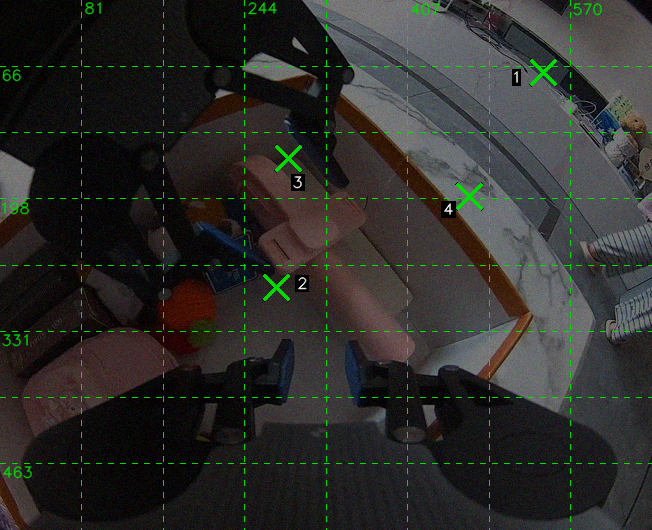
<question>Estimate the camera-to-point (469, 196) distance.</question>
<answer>around 13.2in</answer>
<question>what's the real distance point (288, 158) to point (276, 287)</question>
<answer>around 4.4in</answer>
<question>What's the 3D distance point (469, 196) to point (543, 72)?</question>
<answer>around 61.0in</answer>
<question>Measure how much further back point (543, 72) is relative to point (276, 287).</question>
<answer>around 30.0in</answer>
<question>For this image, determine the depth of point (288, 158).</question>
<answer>around 9.9in</answer>
